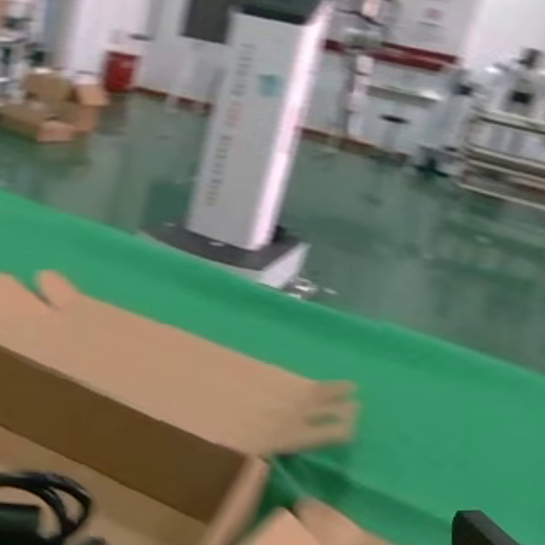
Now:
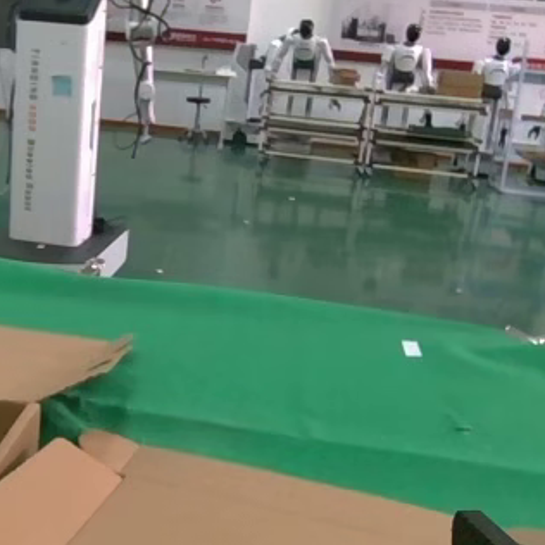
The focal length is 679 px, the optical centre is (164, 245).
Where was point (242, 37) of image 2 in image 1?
[453, 58]
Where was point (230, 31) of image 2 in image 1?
[441, 52]
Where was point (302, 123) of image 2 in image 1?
[508, 160]
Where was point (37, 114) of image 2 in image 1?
[239, 111]
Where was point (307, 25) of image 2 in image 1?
[533, 55]
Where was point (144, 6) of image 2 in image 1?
[367, 13]
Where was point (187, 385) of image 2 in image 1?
[415, 462]
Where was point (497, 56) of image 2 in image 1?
out of view
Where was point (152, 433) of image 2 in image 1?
[378, 518]
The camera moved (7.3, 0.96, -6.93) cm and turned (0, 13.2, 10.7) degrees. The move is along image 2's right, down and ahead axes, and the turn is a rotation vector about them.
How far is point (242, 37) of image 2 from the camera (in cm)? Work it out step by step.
Same point in image 1: (453, 58)
Lens distortion: small
With the camera's turn undone = (453, 58) rotated by (0, -13.2, -10.7) degrees = (247, 36)
Disparity in x = 247 - 242 = 5 px, too small to triangulate
Depth ~ 633.3 cm
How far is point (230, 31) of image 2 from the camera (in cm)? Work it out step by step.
Same point in image 1: (441, 52)
Lens distortion: small
With the camera's turn undone = (441, 52) rotated by (0, -13.2, -10.7) degrees = (235, 32)
Disparity in x = 235 - 230 = 5 px, too small to triangulate
Depth ~ 635.5 cm
